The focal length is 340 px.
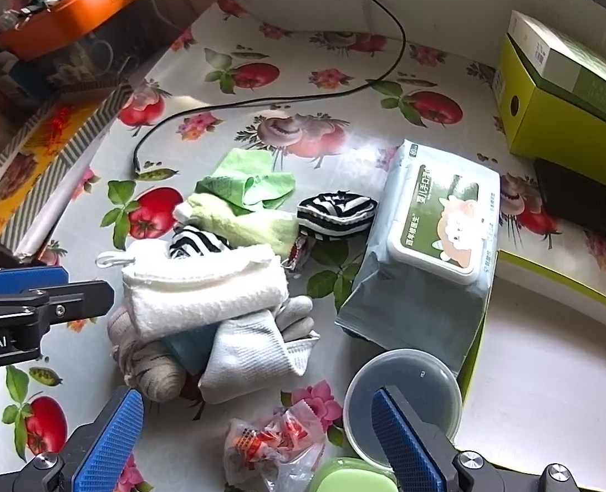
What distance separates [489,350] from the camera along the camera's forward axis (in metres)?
0.234

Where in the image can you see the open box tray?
(571,376)

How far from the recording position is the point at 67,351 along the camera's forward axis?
26.5cm

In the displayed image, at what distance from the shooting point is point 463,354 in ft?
0.667

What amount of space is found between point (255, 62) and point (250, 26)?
0.097 meters

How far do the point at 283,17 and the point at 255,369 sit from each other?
54.4 centimetres

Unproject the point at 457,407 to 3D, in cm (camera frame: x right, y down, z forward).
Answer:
(9.1, 8.7, 16.4)

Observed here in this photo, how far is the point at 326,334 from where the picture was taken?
0.254m

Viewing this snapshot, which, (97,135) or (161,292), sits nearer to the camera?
(161,292)

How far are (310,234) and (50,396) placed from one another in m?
0.292

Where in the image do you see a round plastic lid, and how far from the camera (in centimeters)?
(412,375), 17.8 centimeters

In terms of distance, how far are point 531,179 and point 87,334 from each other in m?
0.496

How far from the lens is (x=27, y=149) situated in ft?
1.534

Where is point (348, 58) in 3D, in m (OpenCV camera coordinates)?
(0.075, -0.281, 0.452)

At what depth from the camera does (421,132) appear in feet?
1.173

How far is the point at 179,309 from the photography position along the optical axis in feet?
0.641

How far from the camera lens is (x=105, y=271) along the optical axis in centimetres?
30.6

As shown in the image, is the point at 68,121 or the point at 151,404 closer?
the point at 151,404

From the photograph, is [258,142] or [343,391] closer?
[343,391]

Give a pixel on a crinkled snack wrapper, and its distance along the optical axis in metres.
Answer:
[277, 448], 0.193 metres
